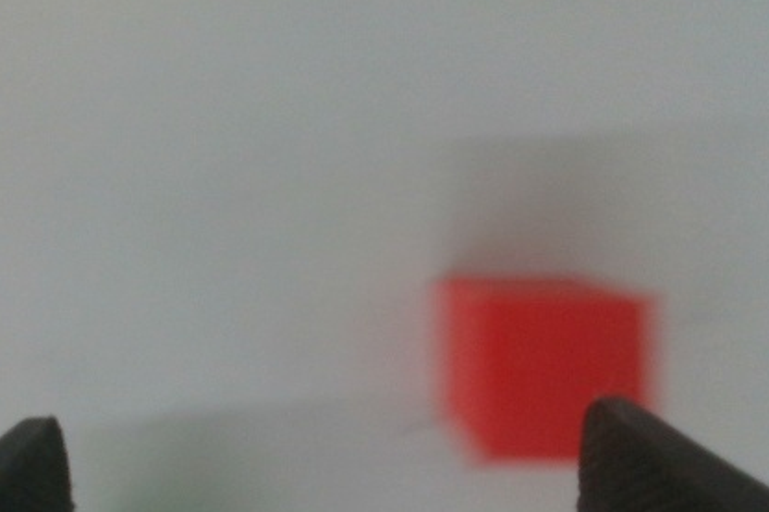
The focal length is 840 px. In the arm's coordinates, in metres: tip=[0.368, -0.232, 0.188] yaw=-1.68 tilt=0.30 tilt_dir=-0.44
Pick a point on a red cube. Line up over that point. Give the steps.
Red cube: pixel (544, 333)
Spot straight below the gripper: (274, 316)
Error right in the picture ≈ 0.062 m
Error up in the picture ≈ 0.004 m
Picture right, in the arm's axes = (cos(yaw), sin(yaw)) = (cos(-1.68), sin(-1.68)) = (-0.109, -0.994)
Picture up, in the arm's axes = (-sin(yaw), cos(yaw)) = (0.994, -0.109)
Move = error right × picture right + error up × picture up = 0.062 × (-0.109, -0.994) + 0.004 × (0.994, -0.109) = (-0.003, -0.062) m
Goal = tip + move = (0.368, -0.232) + (-0.003, -0.062) = (0.365, -0.294) m
Distance to move = √((-0.003)² + (-0.062)²) = 0.062 m
Lined up before the move (within 0.02 m)? 0.062 ≥ 0.02, so no
